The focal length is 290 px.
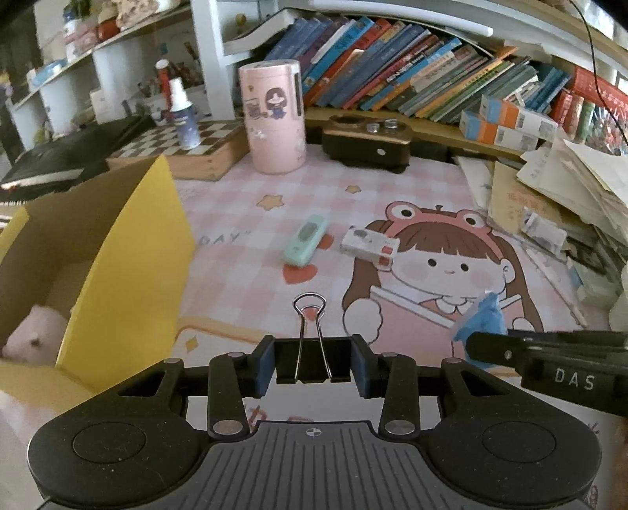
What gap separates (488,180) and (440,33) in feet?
0.909

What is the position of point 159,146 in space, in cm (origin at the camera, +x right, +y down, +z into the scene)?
(-27.9, -22.2, 43.5)

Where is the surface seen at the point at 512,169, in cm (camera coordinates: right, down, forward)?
(33.8, -17.3, 39.8)

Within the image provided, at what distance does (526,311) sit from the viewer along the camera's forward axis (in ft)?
0.793

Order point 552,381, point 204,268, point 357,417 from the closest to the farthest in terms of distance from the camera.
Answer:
1. point 552,381
2. point 357,417
3. point 204,268

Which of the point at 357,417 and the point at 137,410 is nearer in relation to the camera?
the point at 137,410

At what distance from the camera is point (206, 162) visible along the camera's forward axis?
1.290 feet

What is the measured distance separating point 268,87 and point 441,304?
0.326m

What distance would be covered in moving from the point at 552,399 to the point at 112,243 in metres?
0.371

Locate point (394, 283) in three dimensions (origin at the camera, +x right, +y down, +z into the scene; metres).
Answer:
(0.076, 0.012, 0.275)

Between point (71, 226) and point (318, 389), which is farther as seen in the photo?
point (71, 226)

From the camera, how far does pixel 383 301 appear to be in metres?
0.262

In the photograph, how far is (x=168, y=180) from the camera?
9.83 inches

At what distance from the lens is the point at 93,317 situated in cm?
13.2

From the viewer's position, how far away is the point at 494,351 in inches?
5.33

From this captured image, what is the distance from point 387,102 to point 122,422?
59.4 cm

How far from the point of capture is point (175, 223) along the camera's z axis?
10.47 inches

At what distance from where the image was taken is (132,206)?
18.7cm

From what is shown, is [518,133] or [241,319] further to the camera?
[518,133]

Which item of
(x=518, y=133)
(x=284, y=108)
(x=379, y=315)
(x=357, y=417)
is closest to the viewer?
(x=357, y=417)

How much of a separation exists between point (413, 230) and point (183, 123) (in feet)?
1.184

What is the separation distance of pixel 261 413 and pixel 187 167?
0.378 meters

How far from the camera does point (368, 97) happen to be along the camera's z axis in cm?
47.8
